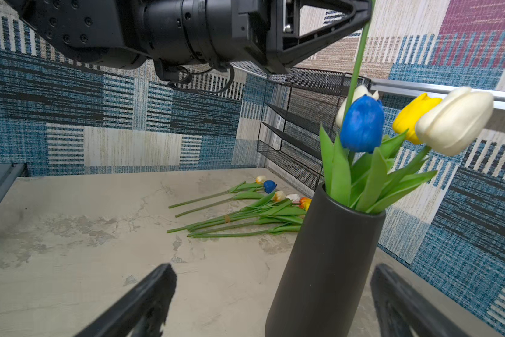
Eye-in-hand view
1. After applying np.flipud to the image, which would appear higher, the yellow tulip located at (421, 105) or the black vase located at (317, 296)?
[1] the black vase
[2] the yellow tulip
[1]
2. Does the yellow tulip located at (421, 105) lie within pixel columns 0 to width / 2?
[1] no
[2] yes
[1]
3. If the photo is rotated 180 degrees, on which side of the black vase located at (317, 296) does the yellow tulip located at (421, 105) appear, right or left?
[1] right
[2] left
[2]
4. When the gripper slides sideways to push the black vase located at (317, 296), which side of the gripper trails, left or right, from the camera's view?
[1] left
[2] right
[1]
